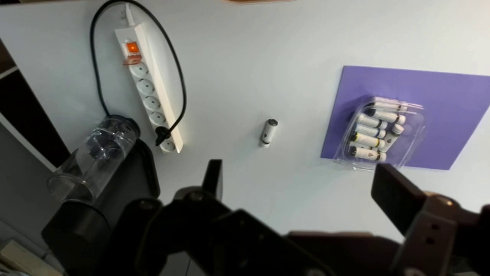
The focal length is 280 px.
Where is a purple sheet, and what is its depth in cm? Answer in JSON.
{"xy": [452, 115], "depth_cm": 63.7}
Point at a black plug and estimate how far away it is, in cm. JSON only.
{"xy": [163, 132], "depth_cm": 70.0}
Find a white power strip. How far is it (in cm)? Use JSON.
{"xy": [156, 88], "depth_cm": 63.0}
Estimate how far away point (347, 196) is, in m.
0.834
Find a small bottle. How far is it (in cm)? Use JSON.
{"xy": [269, 132], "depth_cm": 69.3}
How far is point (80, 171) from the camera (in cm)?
58.9
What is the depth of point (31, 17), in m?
0.604
